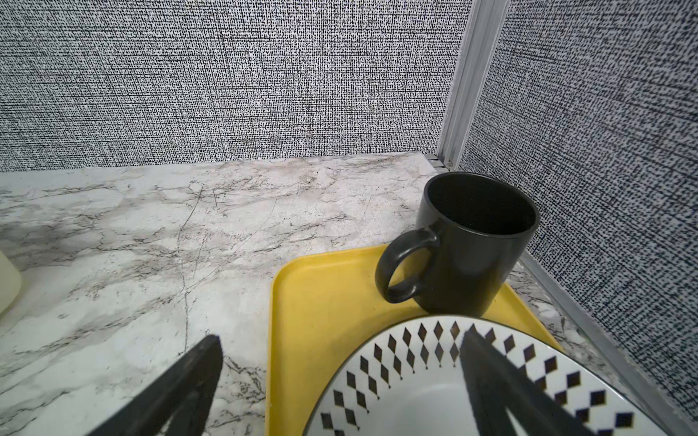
**Question:** Which is nearer to us in this shot, the yellow tray or the black mug? Tell me briefly.
**Answer:** Looks like the black mug.

**Question:** Say the depth of the patterned plate. Tell me briefly.
**Answer:** It's roughly 168 mm from the lens.

**Question:** I'm wondering how far the patterned plate at (x=396, y=377) is from the yellow tray at (x=321, y=302). Tell me briefly.
**Answer:** Looks like 86 mm.

**Question:** how long is the black mug
Tell me briefly.
**Answer:** 126 mm end to end.

